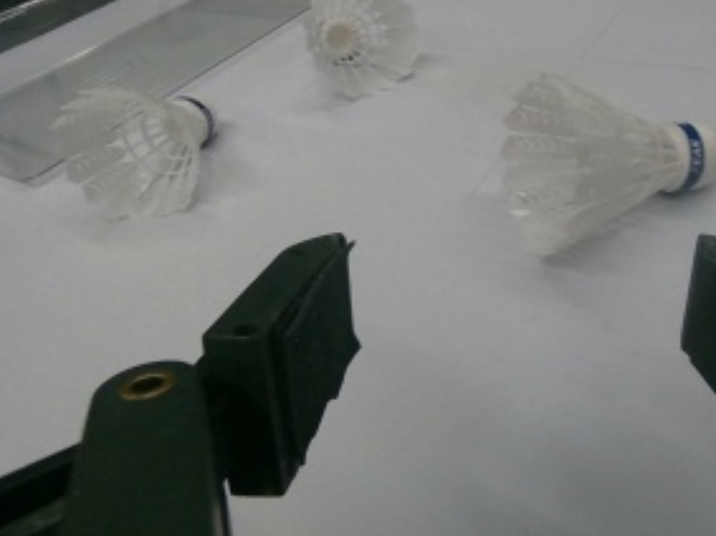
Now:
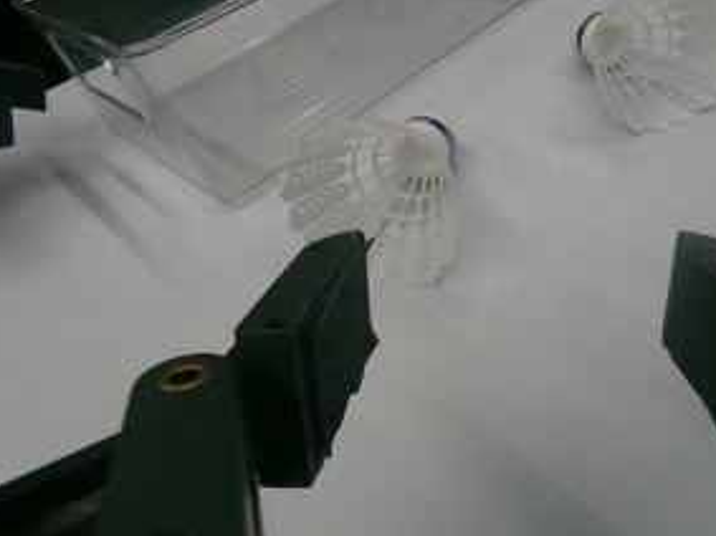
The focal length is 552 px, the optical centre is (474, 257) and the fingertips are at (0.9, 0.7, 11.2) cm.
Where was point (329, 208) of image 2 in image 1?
[103, 167]
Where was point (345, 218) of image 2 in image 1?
[120, 175]
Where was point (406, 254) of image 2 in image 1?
[171, 195]
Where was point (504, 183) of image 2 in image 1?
[254, 141]
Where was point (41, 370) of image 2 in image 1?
out of view
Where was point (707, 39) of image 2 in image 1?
[400, 29]
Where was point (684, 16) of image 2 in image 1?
[382, 14]
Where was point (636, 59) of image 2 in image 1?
[362, 50]
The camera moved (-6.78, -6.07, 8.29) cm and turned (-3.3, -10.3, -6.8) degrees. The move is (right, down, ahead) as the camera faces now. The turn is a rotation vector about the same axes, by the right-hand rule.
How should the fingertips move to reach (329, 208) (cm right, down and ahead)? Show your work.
Same point in image 1: (103, 167)
Lens distortion: small
Without the rotation = (103, 167) rotated by (3.3, 10.3, 6.8) degrees = (243, 110)
Disparity in y = 110 - 208 = -98 px
Pixels from centre = 110 - 257 = -147 px
Depth = (focal length * move down - pixels from centre * move ahead) / disparity = (552 * (-6.07) - (-147) * 8.29) / (-98) = (-3350.64 - (-1218.63)) / (-98) = -2132.01 / (-98) = 21.8 cm
Right of the camera = (x - centre x) * depth / focal length = (329 - 474) * 21.8 / 552 = -5.7 cm
Down from the camera = (y - centre y) * depth / focal length = (208 - 257) * 21.8 / 552 = -1.9 cm
From the fingertips = (right, down, depth) - fingertips = (-5.7, -1.9, 21.8) - (0.9, 0.7, 11.2) = (-6.6, -2.6, 10.6) cm
Between the fingers? no
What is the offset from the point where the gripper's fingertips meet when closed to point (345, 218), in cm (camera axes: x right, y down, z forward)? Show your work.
Same point in image 1: (120, 175)
Lens distortion: small
Without the rotation = (120, 175) rotated by (3.3, 10.3, 6.8) degrees = (256, 118)
Disparity in y = 118 - 218 = -100 px
Pixels from centre = 118 - 257 = -139 px
Depth = (focal length * move down - pixels from centre * move ahead) / disparity = (552 * (-6.07) - (-139) * 8.29) / (-100) = (-3350.64 - (-1152.31)) / (-100) = -2198.33 / (-100) = 22.0 cm
Right of the camera = (x - centre x) * depth / focal length = (345 - 474) * 22.0 / 552 = -5.1 cm
Down from the camera = (y - centre y) * depth / focal length = (218 - 257) * 22.0 / 552 = -1.6 cm
From the fingertips = (right, down, depth) - fingertips = (-5.1, -1.6, 22.0) - (0.9, 0.7, 11.2) = (-6.0, -2.3, 10.8) cm
Between the fingers? no
